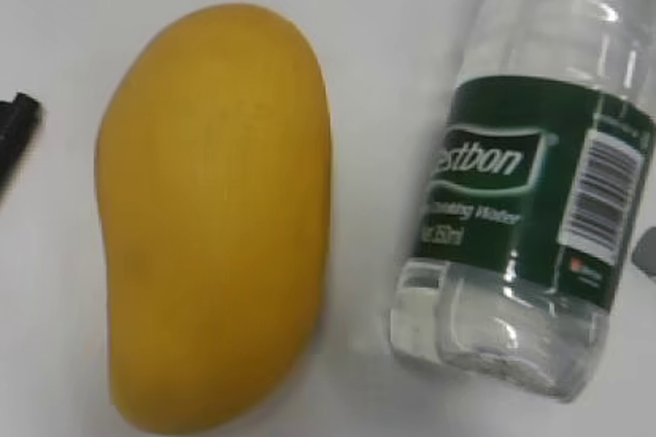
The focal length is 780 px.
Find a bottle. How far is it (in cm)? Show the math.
Pixel: (505, 290)
Edges: (447, 126), (643, 181)
Apparent size = √((643 - 447)² + (181 - 126)²) = 204 px
Actual size ≈ 5.4 cm
Depth = focal length × actual size / apparent size = 780 × 5.4 / 204 = 20.6 cm
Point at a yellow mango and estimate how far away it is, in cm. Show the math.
Pixel: (213, 162)
Edges: (213, 7), (213, 426)
Apparent size = 426 - 7 = 419 px
Actual size ≈ 11.2 cm
Depth = focal length × actual size / apparent size = 780 × 11.2 / 419 = 20.8 cm
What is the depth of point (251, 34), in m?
0.201
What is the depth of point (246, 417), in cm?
24.7
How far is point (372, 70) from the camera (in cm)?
25.4
